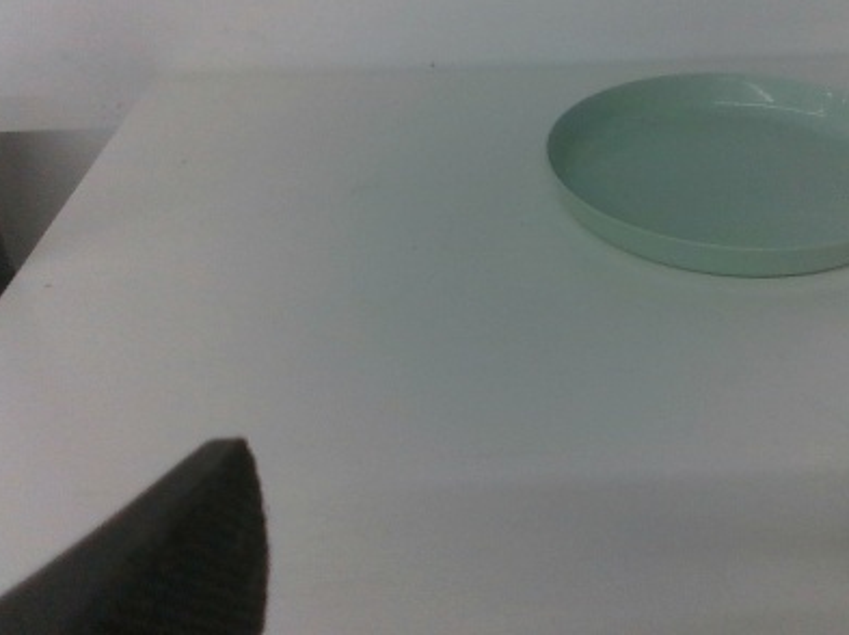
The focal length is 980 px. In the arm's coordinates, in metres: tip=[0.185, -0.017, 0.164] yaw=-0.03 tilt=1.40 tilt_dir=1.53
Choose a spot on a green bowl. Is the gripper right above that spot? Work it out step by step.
Green bowl: at (742, 171)
Going straight down, the gripper lands: below the picture
Gap right in the picture ≈ 0.107 m
Gap up in the picture ≈ 0.364 m
Picture right, in the arm's axes = (cos(yaw), sin(yaw)) = (cos(-0.03), sin(-0.03)) = (1.000, -0.030)
Picture up, in the arm's axes = (-sin(yaw), cos(yaw)) = (0.030, 1.000)
Move = gap right × picture right + gap up × picture up = 0.107 × (1.000, -0.030) + 0.364 × (0.030, 1.000) = (0.118, 0.361) m
Goal = tip + move = (0.185, -0.017) + (0.118, 0.361) = (0.303, 0.344) m
Length of the move = √(0.118² + 0.361²) = 0.380 m
Lined up (within 0.02 m)? 0.380 ≥ 0.02, so no
